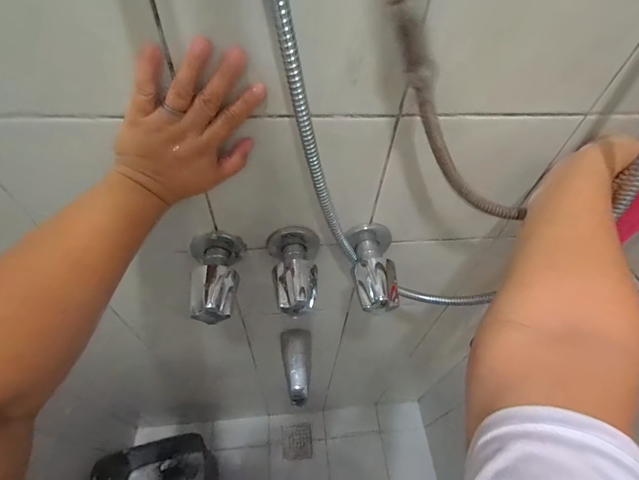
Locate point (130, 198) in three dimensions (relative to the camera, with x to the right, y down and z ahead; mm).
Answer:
(-165, -37, 293)

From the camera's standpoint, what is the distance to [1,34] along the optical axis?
11.72 inches

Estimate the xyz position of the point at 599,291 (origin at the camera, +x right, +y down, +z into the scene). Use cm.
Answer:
(20.1, 3.7, 24.1)

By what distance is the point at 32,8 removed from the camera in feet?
1.055

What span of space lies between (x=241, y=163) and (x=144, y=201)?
0.094m

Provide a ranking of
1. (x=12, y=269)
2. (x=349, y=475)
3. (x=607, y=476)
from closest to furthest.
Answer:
1. (x=607, y=476)
2. (x=12, y=269)
3. (x=349, y=475)

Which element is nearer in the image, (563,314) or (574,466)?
(574,466)

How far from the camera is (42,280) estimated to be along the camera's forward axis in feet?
0.802

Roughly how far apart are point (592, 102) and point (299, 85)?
296mm

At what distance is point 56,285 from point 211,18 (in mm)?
230

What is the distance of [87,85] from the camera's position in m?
0.443

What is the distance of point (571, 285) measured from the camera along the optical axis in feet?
0.820

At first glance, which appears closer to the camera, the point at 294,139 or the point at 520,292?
the point at 520,292

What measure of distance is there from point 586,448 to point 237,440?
1.237 meters

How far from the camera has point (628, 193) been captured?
305 millimetres

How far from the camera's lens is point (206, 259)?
1.416ft

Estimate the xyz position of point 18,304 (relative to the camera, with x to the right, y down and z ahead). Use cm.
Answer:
(-20.8, 4.5, 23.2)

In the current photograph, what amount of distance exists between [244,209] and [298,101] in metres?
0.173

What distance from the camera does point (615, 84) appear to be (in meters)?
0.322

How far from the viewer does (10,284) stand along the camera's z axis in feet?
0.754

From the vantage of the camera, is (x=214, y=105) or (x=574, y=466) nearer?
(x=574, y=466)

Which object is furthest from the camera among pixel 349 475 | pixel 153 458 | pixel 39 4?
pixel 349 475
